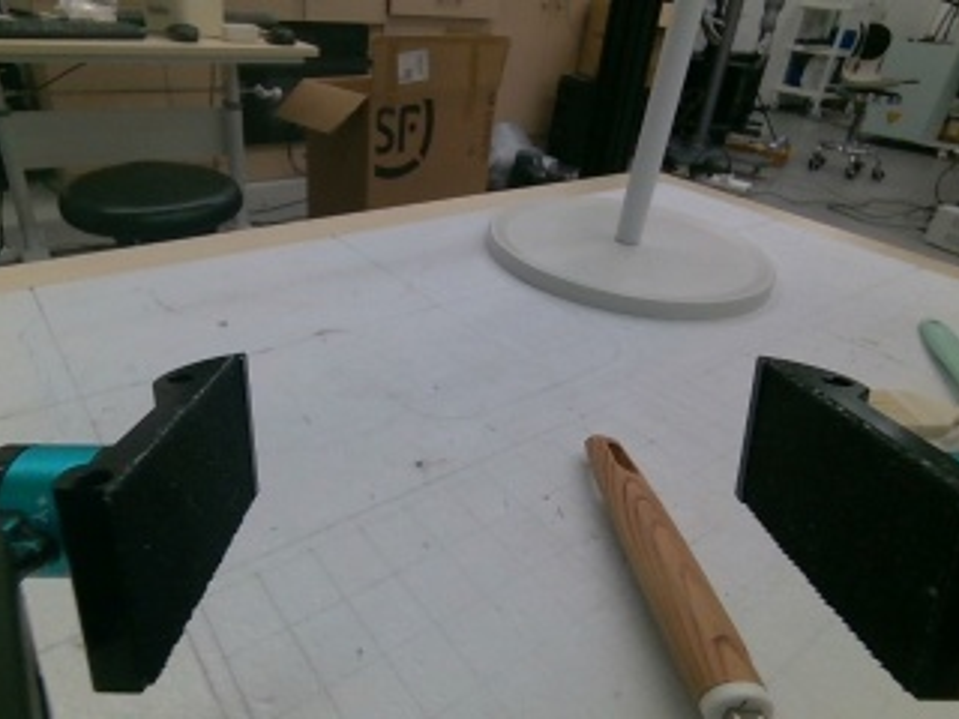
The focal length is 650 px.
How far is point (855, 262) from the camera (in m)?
0.522
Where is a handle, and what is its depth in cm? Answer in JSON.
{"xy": [702, 636], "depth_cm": 18.3}
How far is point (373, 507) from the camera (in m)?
0.245
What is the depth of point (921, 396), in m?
0.334
